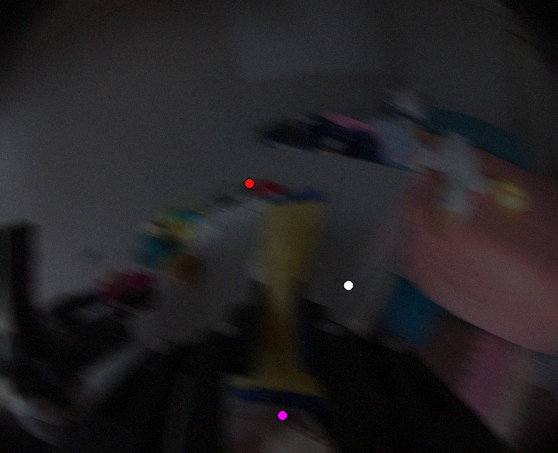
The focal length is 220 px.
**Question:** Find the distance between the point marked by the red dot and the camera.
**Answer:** 44.4 cm

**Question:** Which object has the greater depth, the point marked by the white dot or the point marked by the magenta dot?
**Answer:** the point marked by the magenta dot

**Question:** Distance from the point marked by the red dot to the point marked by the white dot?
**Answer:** 30.4 cm

